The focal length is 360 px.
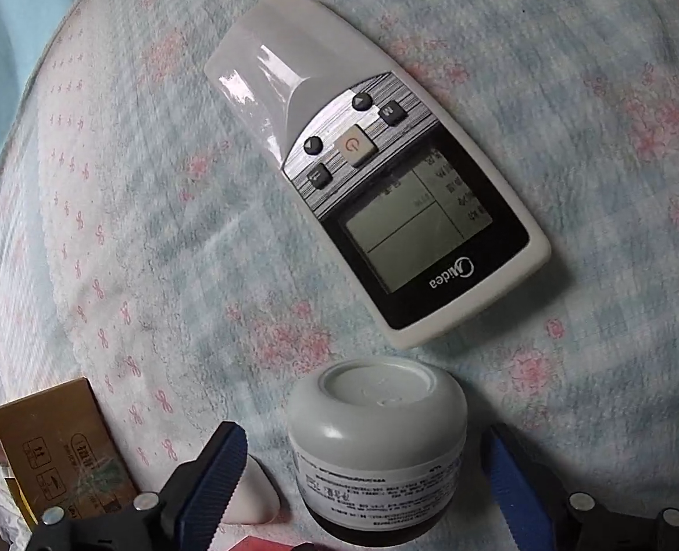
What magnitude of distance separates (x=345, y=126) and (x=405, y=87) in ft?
0.08

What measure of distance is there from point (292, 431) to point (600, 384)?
3.96 inches

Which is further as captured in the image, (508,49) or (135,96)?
(135,96)

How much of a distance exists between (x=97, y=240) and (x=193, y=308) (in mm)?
116

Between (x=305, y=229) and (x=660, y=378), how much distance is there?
139 mm

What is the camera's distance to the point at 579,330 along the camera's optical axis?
3.67 inches

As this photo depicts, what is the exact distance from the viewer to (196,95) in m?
0.16

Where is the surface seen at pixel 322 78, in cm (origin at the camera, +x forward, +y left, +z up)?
(11.3, 0.7, 7.0)

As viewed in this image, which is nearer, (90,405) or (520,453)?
(520,453)

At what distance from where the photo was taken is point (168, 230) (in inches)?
6.82

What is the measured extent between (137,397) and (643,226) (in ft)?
0.93

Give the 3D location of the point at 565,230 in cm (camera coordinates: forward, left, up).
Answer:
(9.4, -6.9, 1.7)

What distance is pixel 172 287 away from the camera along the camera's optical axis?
0.17 m

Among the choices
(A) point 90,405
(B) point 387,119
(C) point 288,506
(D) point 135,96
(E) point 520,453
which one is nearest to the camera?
(E) point 520,453

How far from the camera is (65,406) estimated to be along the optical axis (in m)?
0.22

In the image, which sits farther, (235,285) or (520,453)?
(235,285)

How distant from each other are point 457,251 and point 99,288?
23.7cm

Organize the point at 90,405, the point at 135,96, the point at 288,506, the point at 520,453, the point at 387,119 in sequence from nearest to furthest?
the point at 520,453 → the point at 387,119 → the point at 288,506 → the point at 135,96 → the point at 90,405

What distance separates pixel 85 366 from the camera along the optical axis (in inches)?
9.68

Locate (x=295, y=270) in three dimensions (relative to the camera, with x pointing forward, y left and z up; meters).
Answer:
(0.140, 0.017, 0.002)

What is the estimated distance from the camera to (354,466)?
8.4cm

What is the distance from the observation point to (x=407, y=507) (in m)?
0.08

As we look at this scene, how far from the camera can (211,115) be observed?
156mm
